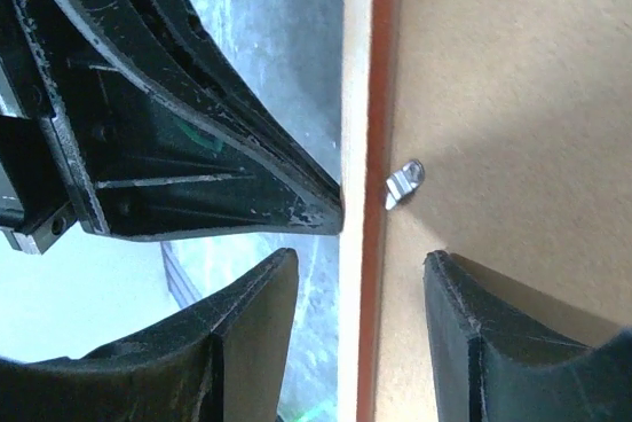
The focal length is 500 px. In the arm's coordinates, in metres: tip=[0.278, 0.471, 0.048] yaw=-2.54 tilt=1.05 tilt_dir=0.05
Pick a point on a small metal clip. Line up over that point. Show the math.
Small metal clip: pixel (403, 181)
Where the gripper would land: (419, 240)
Error right in the picture ~ -0.007 m
Error up in the picture ~ 0.018 m
Picture right, in the arm's axes = (cos(yaw), sin(yaw)) = (cos(-2.54), sin(-2.54)) = (-0.824, -0.566)
Picture up, in the arm's axes = (-sin(yaw), cos(yaw)) = (0.566, -0.824)
Move = error right * picture right + error up * picture up = -0.007 * (-0.824, -0.566) + 0.018 * (0.566, -0.824) = (0.016, -0.011) m
Goal = tip + move = (0.278, 0.471) + (0.016, -0.011) = (0.294, 0.460) m
Distance to move = sqrt(0.016**2 + (-0.011)**2) = 0.019 m
Lined up to begin with (within 0.02 m)? 0.019 < 0.02, so yes
